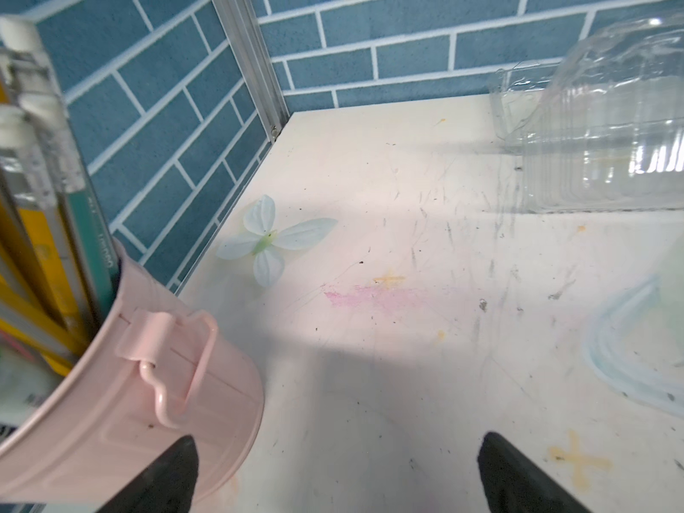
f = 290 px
- line length the spot at pixel 306,202 to the pink pencil cup at 115,400 (m): 0.227
- the pink pencil cup at 115,400 z-depth (m): 0.090
- the spot at pixel 170,186 camera depth (m): 0.323
- the spot at pixel 266,158 distance to camera (m): 0.366
- the table at 380,355 camera distance (m): 0.182
- the spot at pixel 207,107 observed depth (m): 0.367
- camera-to-spot at pixel 399,17 distance (m): 0.326
